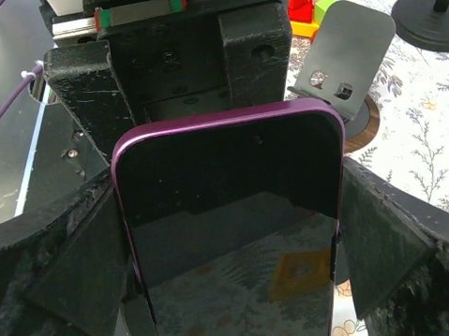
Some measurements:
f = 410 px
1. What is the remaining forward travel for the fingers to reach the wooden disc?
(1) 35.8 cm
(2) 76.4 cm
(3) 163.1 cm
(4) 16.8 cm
(4)
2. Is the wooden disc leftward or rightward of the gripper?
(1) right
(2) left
(1)
